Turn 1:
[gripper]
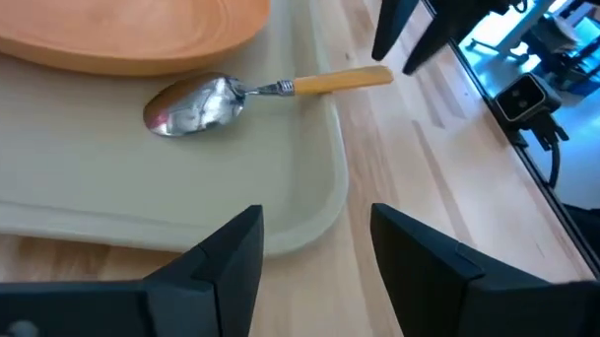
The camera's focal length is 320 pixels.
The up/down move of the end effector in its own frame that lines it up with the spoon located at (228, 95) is 1 inch up.
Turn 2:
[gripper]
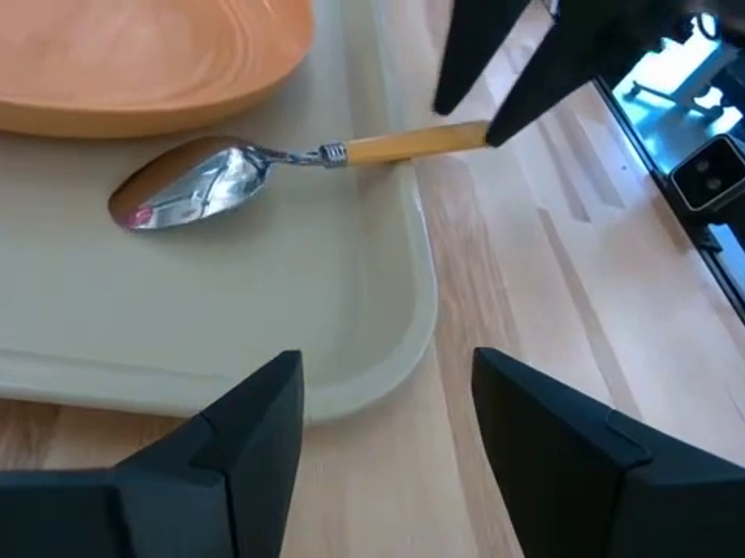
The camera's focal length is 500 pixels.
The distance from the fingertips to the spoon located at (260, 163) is 5 inches.
